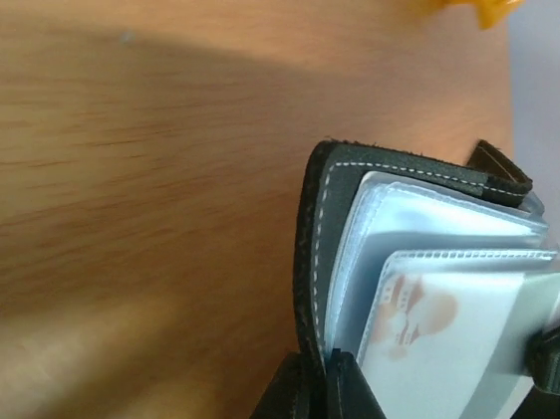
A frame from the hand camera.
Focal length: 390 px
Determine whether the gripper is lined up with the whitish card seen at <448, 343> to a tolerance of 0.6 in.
No
